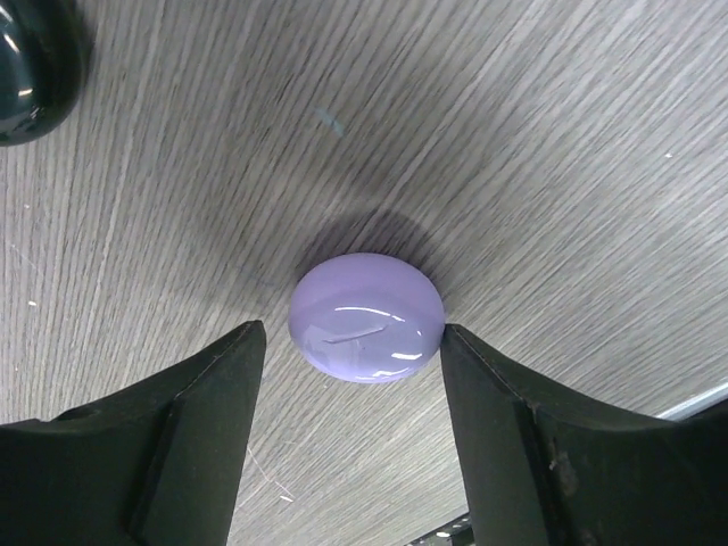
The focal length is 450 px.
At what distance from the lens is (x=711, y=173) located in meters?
0.117

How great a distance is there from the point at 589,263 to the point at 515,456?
0.081 meters

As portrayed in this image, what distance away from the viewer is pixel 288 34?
0.327 feet

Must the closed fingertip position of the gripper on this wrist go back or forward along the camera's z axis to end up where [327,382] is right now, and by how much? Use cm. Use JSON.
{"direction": "forward", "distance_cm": 3.4}

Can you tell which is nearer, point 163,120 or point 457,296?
point 163,120

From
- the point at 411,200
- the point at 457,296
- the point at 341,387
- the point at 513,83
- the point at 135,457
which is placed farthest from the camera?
the point at 341,387

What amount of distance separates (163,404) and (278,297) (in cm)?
7.5

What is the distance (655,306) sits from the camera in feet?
0.486

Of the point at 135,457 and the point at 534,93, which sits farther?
the point at 534,93

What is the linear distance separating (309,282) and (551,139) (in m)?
0.076

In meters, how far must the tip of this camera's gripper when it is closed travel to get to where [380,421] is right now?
0.071

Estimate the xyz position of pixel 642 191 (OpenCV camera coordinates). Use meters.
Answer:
(0.078, -0.024, 0.121)

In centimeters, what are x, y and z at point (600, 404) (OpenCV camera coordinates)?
(4.4, 2.3, 8.0)

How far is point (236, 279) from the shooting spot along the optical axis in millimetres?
148

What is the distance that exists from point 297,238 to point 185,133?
4.2 centimetres

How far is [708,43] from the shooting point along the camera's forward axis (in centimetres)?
9.7

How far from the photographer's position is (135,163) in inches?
4.81

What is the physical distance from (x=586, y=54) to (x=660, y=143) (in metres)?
0.033

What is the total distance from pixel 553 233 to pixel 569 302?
3.0 centimetres

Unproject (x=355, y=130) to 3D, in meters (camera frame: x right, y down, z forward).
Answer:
(-0.001, -0.038, 0.114)

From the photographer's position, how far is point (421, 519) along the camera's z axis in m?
0.270

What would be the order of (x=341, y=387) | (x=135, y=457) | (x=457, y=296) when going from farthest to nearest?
(x=341, y=387), (x=457, y=296), (x=135, y=457)

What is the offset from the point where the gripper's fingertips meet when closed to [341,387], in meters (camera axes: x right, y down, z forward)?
(-0.004, 0.027, 0.036)

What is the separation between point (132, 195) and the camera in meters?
0.129

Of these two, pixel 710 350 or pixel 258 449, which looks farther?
pixel 258 449

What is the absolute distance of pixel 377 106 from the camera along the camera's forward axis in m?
0.109

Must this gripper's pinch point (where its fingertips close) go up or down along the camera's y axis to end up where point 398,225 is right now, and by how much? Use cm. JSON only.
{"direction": "up", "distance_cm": 3.3}
